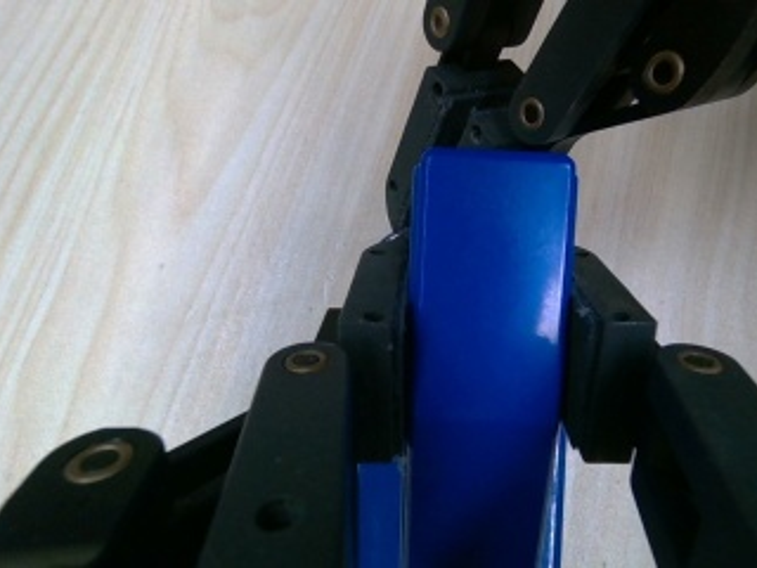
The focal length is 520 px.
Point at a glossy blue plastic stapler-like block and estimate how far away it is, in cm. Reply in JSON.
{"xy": [490, 344], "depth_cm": 7.3}
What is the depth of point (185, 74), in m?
0.173
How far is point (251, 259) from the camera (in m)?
0.156
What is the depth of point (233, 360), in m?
0.148
